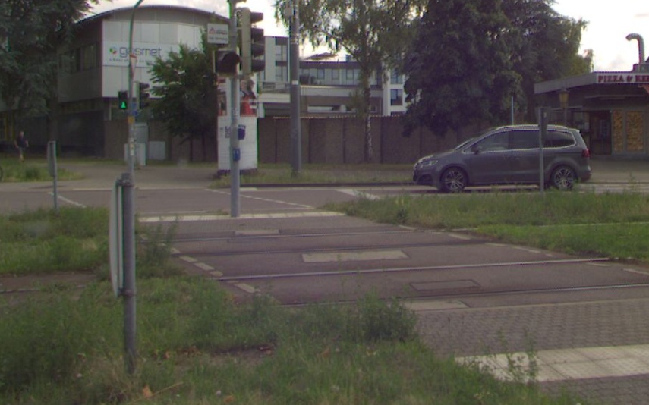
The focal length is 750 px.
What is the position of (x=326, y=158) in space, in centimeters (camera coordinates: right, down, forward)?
(20, -219, 3833)

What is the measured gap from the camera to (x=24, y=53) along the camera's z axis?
47181mm

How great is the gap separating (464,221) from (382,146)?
82.6 feet

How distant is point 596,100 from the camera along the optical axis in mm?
34777

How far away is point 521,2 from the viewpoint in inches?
2221

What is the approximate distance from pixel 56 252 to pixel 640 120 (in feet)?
101

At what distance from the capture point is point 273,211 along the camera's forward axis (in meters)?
14.2

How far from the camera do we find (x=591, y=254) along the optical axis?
915 centimetres

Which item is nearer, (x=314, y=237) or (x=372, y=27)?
(x=314, y=237)

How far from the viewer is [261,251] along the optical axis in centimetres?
992

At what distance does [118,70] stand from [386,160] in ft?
67.2

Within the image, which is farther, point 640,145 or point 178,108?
point 178,108

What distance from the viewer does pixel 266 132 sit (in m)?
40.1

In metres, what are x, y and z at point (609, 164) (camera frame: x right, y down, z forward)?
(12.67, -1.58, 31.92)

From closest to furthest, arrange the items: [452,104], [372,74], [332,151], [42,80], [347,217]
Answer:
1. [347,217]
2. [452,104]
3. [372,74]
4. [332,151]
5. [42,80]

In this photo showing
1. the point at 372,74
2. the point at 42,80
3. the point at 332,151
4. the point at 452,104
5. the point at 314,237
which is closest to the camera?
the point at 314,237

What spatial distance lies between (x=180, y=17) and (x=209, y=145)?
12.2 meters

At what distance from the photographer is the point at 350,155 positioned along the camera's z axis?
37.9m

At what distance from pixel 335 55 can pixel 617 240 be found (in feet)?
83.2

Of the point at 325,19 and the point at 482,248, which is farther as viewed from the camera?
the point at 325,19

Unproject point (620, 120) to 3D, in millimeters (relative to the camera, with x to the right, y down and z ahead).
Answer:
(14222, -3713, 34274)

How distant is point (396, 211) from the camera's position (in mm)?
12565

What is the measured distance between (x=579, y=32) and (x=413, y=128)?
4235cm
